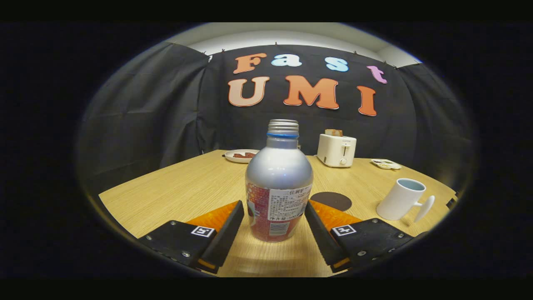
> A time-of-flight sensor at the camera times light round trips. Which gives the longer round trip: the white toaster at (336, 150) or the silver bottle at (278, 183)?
The white toaster.
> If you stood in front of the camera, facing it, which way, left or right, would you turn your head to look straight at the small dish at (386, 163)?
Left.
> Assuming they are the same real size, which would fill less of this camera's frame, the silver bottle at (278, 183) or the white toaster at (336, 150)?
The white toaster.
